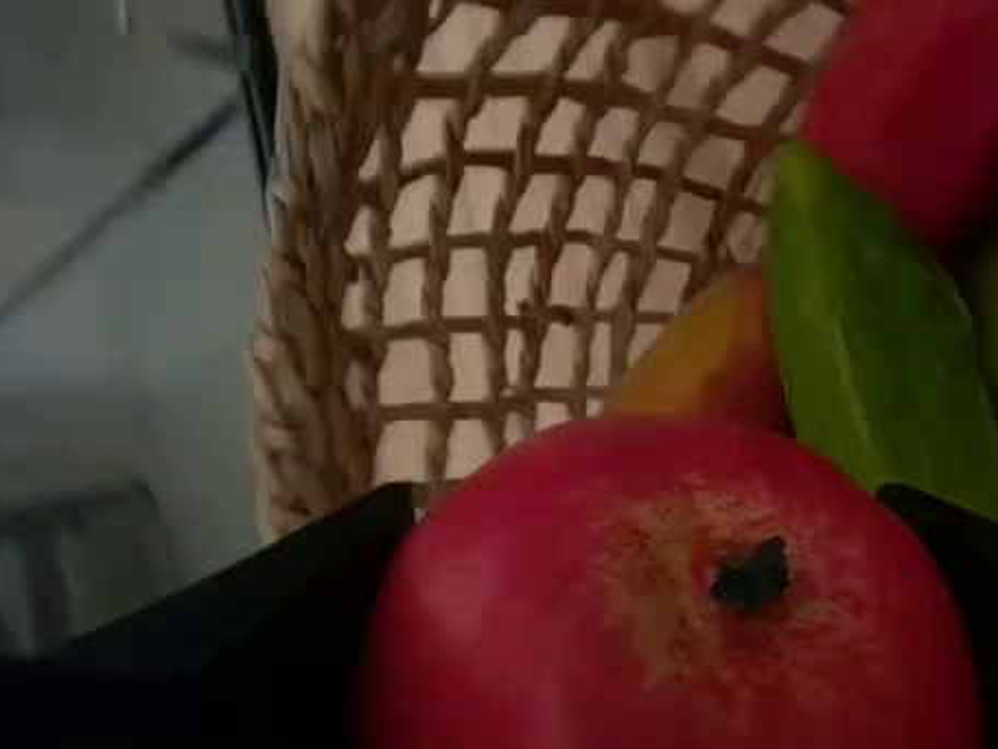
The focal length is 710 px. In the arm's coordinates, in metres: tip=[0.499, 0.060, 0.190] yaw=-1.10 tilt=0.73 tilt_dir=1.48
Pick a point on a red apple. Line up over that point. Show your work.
Red apple: at (677, 625)
Where the gripper would land: (657, 525)
Error right in the picture ≈ 0.025 m
Error up in the picture ≈ -0.002 m
Picture right, in the arm's axes = (cos(yaw), sin(yaw)) = (cos(-1.10), sin(-1.10)) = (0.454, -0.891)
Picture up, in the arm's axes = (-sin(yaw), cos(yaw)) = (0.891, 0.454)
Move = error right × picture right + error up × picture up = 0.025 × (0.454, -0.891) + (-0.002) × (0.891, 0.454) = (0.010, -0.023) m
New position = tip + move = (0.499, 0.060) + (0.010, -0.023) = (0.509, 0.037) m
Length of the move = √(0.010² + (-0.023)²) = 0.025 m
Already lined up (within 0.02 m)? 0.025 ≥ 0.02, so no
